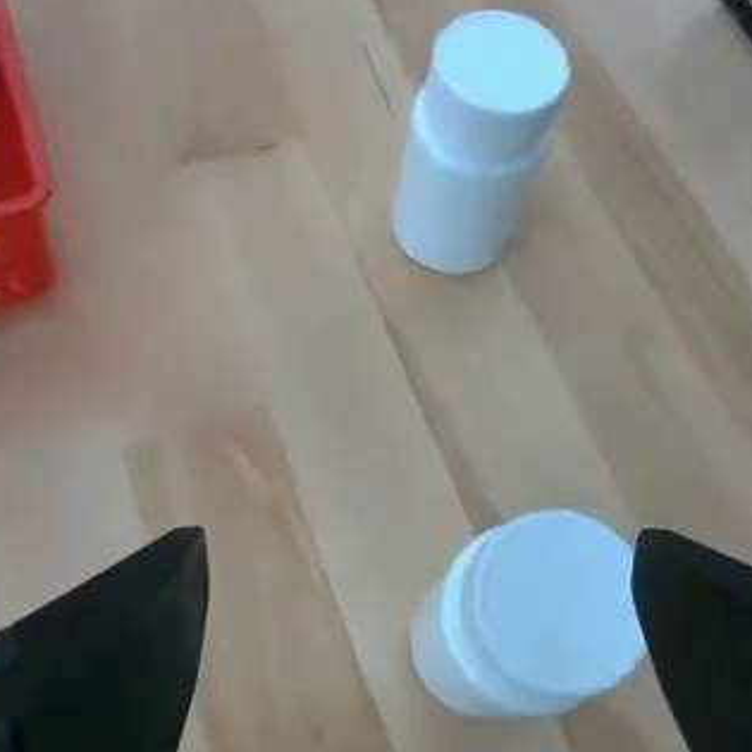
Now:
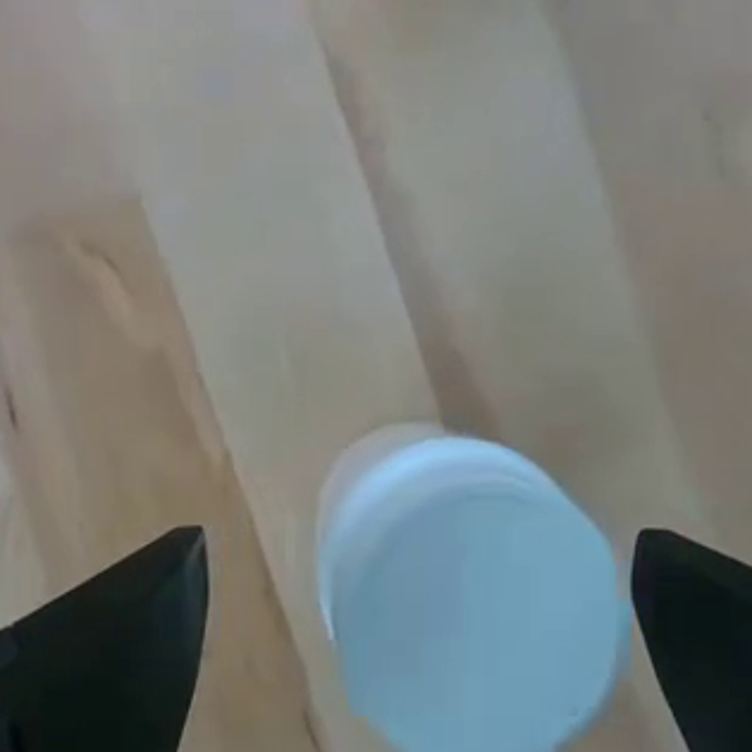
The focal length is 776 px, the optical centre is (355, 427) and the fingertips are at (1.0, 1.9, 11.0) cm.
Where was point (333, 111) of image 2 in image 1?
[389, 349]
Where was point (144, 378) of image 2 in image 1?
[265, 520]
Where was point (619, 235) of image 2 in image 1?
[587, 422]
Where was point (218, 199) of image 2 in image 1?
[317, 407]
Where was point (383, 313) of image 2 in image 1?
[433, 477]
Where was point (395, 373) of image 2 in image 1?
[445, 518]
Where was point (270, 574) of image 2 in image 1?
[358, 660]
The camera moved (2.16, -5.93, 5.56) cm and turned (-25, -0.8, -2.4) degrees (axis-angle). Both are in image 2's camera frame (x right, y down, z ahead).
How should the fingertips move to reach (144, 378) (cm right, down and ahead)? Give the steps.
Match in image 1: (265, 520)
Lens distortion: small
Corrected for the turn = (265, 520) rotated by (25, 0.8, 2.4) degrees = (276, 169)
Disparity in y = 169 - 378 = -209 px
Pixels from centre = 169 - 427 = -258 px
Depth = (focal length · move down - pixels from centre · move ahead) / disparity = (776 · (-5.93) - (-258) · 5.56) / (-209) = (-4601.68 - (-1434.48)) / (-209) = -3167.2 / (-209) = 15.2 cm
Right of the camera = (x - centre x) · depth / focal length = (144 - 355) · 15.2 / 776 = -4.1 cm
Down from the camera = (y - centre y) · depth / focal length = (378 - 427) · 15.2 / 776 = -1.0 cm
Offset = (right, down, depth) - fingertips = (-4.1, -1.0, 15.2) - (1.0, 1.9, 11.0) = (-5.1, -2.9, 4.2) cm
Between the fingers? no
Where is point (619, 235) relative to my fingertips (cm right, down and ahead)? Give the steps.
Match in image 1: (587, 422)
Lens distortion: small
Corrected for the turn = (587, 422) rotated by (25, 0.8, 2.4) degrees = (631, 70)
Disparity in y = 70 - 235 = -165 px
Pixels from centre = 70 - 427 = -357 px
Depth = (focal length · move down - pixels from centre · move ahead) / disparity = (776 · (-5.93) - (-357) · 5.56) / (-165) = (-4601.68 - (-1984.92)) / (-165) = -2616.76 / (-165) = 15.9 cm
Right of the camera = (x - centre x) · depth / focal length = (619 - 355) · 15.9 / 776 = 5.4 cm
Down from the camera = (y - centre y) · depth / focal length = (235 - 427) · 15.9 / 776 = -3.9 cm
Offset = (right, down, depth) - fingertips = (5.4, -3.9, 15.9) - (1.0, 1.9, 11.0) = (4.4, -5.8, 4.9) cm
Between the fingers? no
